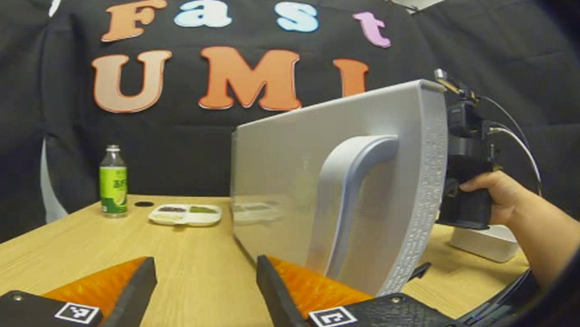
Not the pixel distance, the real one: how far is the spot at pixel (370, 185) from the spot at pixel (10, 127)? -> 39.6 inches
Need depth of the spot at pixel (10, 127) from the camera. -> 18.8 inches
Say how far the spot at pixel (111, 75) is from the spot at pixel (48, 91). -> 11.0 inches
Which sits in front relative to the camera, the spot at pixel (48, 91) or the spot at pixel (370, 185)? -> the spot at pixel (370, 185)
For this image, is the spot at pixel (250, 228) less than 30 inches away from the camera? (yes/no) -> yes
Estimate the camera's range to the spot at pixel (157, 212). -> 21.4 inches
